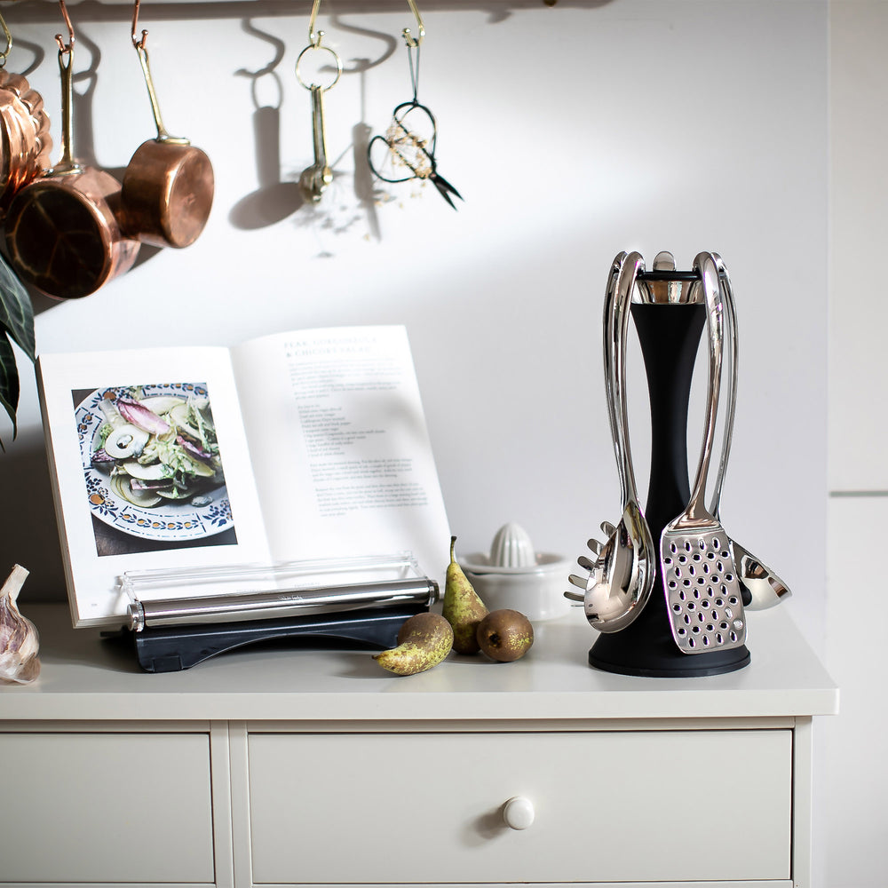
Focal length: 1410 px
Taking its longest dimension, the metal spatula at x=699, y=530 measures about 1 ft.
